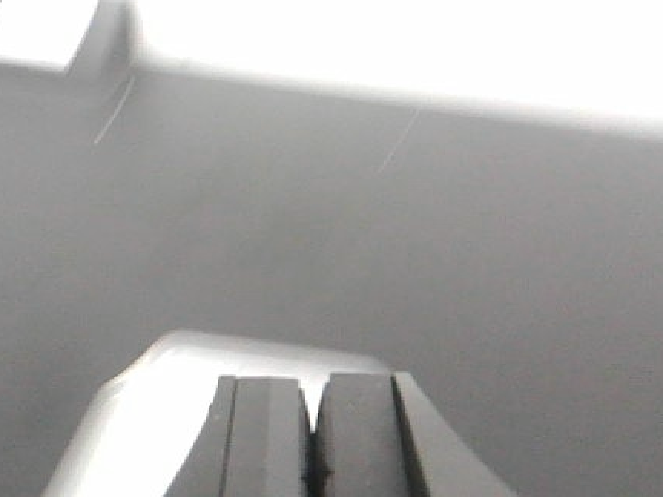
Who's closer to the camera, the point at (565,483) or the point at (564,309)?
the point at (565,483)
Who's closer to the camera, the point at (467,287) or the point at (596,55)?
the point at (467,287)
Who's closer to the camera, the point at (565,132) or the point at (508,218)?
the point at (508,218)
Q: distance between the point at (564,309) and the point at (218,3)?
0.446 m
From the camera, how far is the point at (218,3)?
0.752 m
